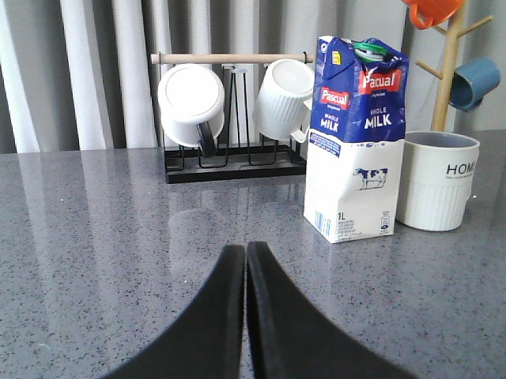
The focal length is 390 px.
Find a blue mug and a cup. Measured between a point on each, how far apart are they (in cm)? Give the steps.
Blue mug: at (477, 76), depth ~ 63.9 cm
Cup: at (438, 158), depth ~ 38.9 cm
Gap in the image plane ~ 22.9 cm
Depth gap = 63.9 - 38.9 = 25.0 cm
Total distance = sqrt(gap in the image plane**2 + depth gap**2) = sqrt(22.9**2 + 25.0**2) = 33.9 cm
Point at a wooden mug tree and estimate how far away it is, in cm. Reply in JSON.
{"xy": [455, 31], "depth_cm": 60.0}
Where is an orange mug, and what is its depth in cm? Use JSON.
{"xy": [428, 13], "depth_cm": 60.6}
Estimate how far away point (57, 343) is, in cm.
27.2
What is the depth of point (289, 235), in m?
0.414
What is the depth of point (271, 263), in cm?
9.8
